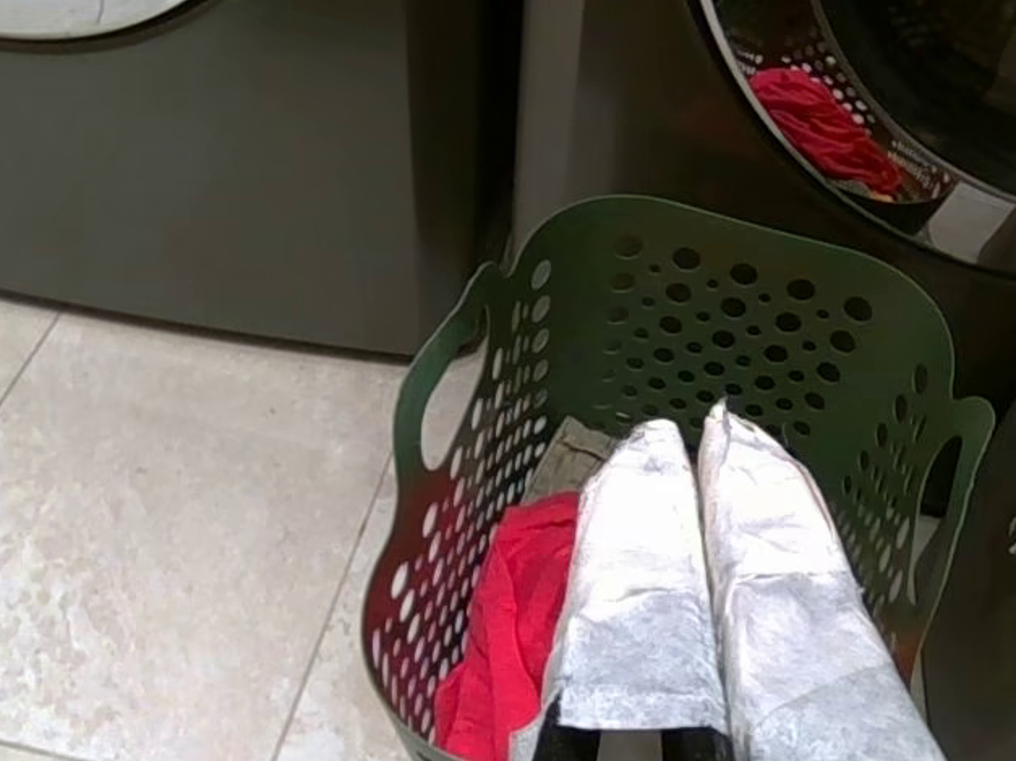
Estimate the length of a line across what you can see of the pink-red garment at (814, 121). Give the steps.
Actual span ≈ 10.9 cm
Edge pixels: (768, 69), (883, 197)
Apparent span = √((883 − 768)² + (197 − 69)²) = 172 px
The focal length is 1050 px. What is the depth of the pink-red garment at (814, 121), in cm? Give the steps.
Distance = focal length × actual span / apparent span = 1050 × 10.9 / 172 = 66.5 cm
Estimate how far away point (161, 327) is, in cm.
94.5
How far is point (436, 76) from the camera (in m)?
0.706
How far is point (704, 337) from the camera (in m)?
0.737
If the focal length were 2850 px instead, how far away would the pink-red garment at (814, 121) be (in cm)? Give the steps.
Distance = focal length × actual span / apparent span = 2850 × 10.9 / 172 = 180.6 cm
